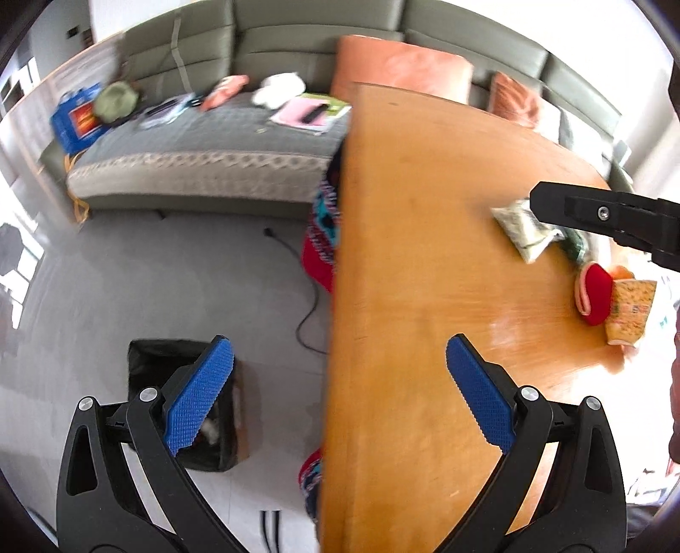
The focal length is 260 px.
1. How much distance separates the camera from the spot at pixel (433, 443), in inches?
5.7 in or so.
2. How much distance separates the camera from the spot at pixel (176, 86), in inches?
32.3 in or so.
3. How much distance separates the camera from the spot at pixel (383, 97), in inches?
15.0 in or so.
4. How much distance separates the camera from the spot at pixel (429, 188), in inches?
10.4 in or so.
